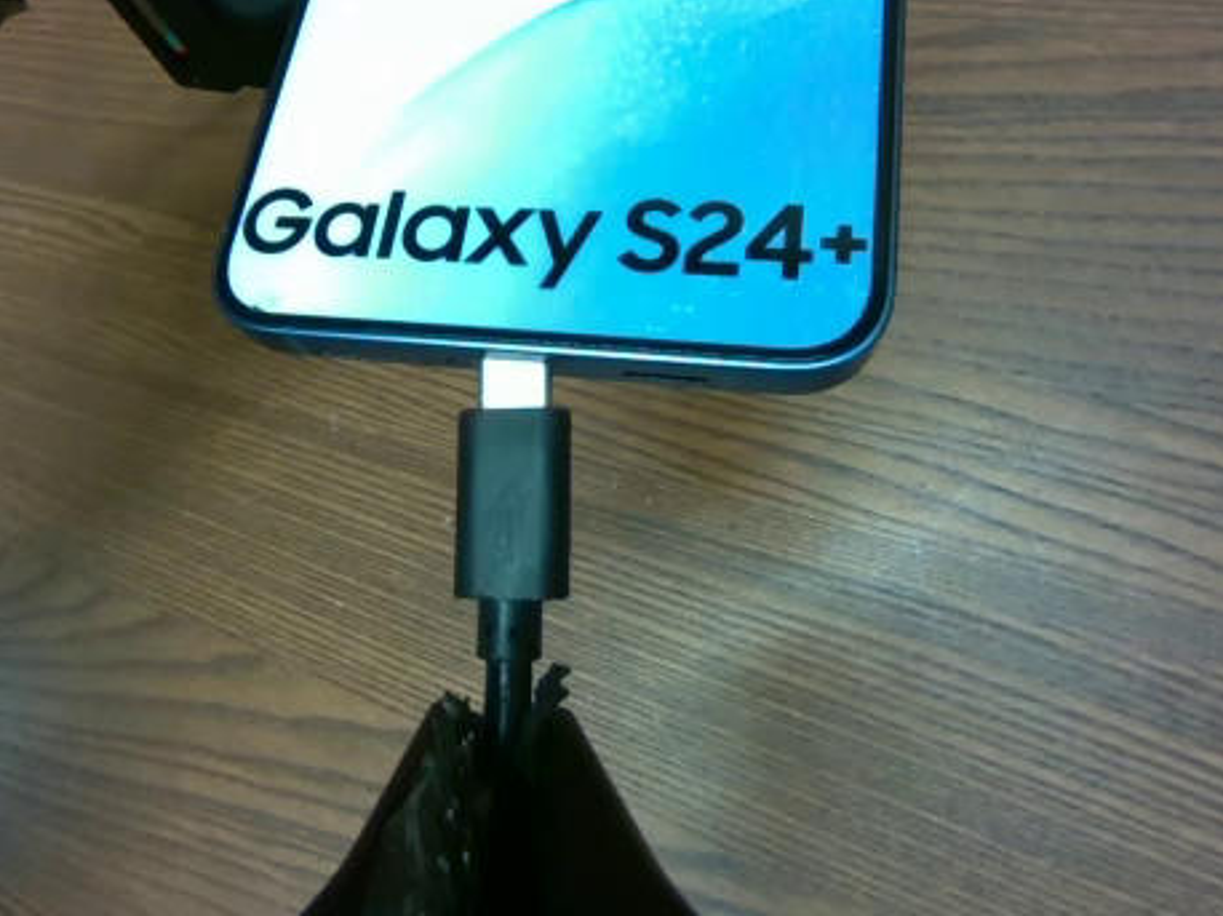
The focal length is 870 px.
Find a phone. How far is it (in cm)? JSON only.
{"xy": [575, 158], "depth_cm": 9.7}
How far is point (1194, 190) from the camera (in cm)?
26.0
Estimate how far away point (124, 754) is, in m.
0.34
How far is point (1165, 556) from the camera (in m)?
0.24
